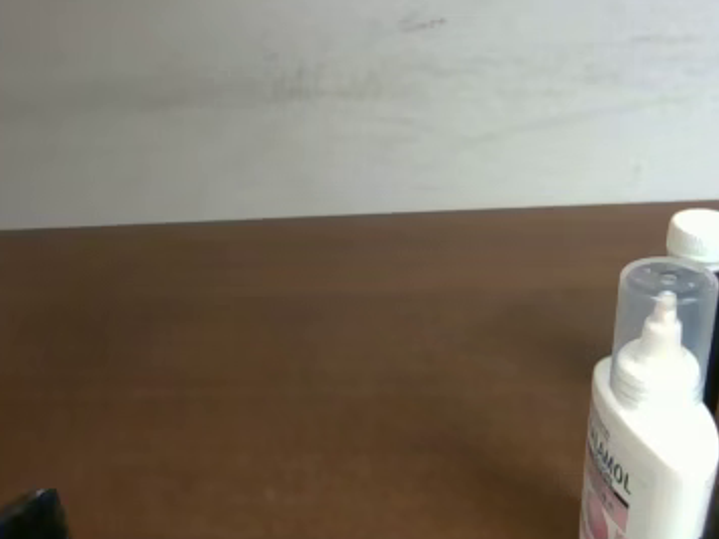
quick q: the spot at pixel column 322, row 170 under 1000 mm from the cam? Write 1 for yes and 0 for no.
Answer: 1
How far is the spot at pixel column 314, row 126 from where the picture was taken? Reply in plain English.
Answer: Maybe 605 mm.
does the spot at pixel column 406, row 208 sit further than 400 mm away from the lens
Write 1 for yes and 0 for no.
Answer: 1
